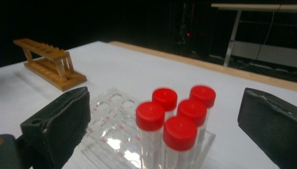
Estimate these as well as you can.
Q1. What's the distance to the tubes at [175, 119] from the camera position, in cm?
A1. 9.9 cm

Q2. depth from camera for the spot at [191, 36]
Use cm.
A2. 212.5 cm

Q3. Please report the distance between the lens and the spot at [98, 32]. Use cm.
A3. 144.8 cm

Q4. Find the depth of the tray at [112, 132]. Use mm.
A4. 164 mm

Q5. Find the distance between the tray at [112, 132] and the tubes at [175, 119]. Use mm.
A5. 91 mm

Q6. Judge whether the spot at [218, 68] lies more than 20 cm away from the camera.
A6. yes

